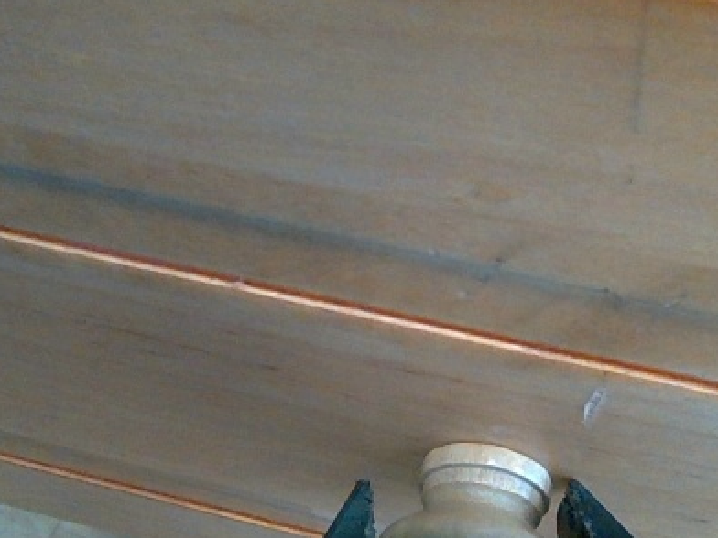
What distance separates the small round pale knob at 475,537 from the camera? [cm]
Maybe 8.1 cm.
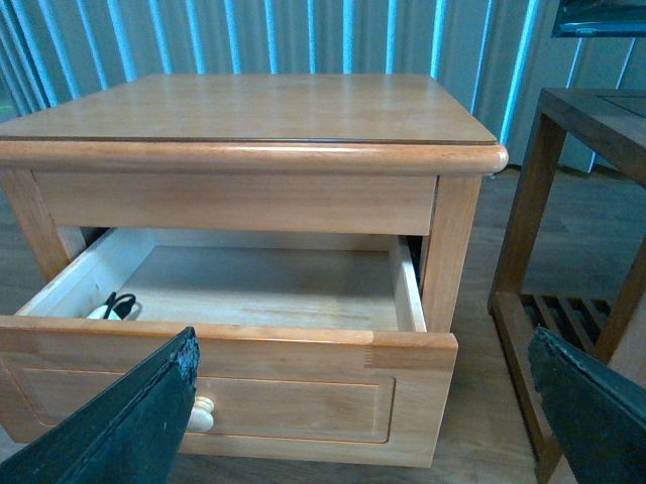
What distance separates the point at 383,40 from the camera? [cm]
Maybe 140.8 cm.
